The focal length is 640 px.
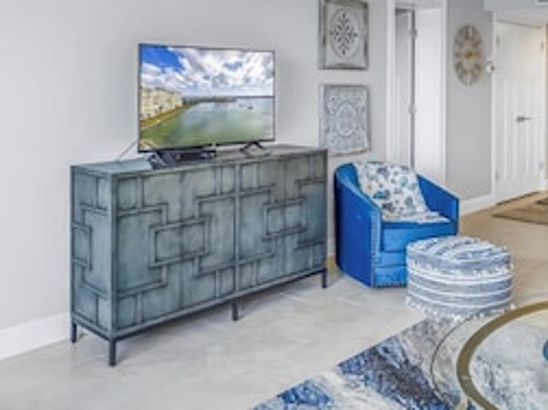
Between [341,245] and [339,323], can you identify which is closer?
[339,323]

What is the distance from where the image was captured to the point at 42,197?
11.0ft

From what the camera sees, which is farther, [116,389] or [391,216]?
[391,216]

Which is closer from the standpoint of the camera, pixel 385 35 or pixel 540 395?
pixel 540 395

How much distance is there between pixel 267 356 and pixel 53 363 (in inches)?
40.0

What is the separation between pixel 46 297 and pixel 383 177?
2454 millimetres

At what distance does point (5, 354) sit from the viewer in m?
3.32

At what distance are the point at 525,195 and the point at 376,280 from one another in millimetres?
4004

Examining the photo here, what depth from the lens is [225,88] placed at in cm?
376

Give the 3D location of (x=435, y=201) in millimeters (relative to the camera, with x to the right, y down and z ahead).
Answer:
(1197, -36, 4681)

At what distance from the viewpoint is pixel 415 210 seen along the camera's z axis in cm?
471

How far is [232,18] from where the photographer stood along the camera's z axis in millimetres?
4010

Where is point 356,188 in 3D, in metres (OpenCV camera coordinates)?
(0.59, -0.13, 4.45)

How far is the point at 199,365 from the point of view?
3187 mm

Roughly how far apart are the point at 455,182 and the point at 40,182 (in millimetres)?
4136

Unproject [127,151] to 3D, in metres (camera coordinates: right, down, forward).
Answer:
(-0.80, -0.31, 3.63)

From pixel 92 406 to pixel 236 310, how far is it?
109 centimetres

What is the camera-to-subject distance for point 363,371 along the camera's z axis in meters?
3.04

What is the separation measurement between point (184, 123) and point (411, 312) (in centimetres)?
171

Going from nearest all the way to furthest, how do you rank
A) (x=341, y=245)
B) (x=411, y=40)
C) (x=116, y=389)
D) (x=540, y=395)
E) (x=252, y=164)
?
(x=540, y=395), (x=116, y=389), (x=252, y=164), (x=341, y=245), (x=411, y=40)

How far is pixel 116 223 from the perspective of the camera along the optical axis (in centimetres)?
310

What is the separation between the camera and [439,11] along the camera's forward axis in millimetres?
5805

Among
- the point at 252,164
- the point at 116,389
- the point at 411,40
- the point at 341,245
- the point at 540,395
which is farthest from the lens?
the point at 411,40
